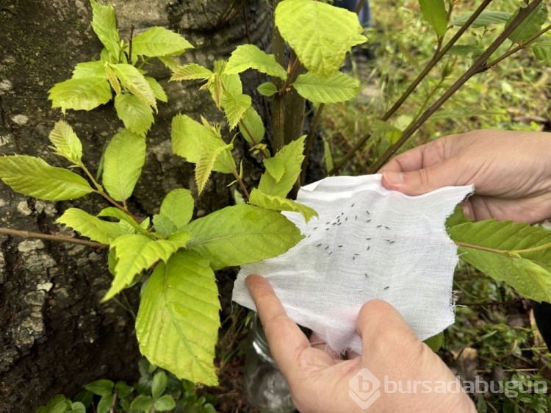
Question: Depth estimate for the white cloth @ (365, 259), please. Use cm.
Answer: 41.5 centimetres

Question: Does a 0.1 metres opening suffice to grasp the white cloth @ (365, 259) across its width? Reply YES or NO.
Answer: NO

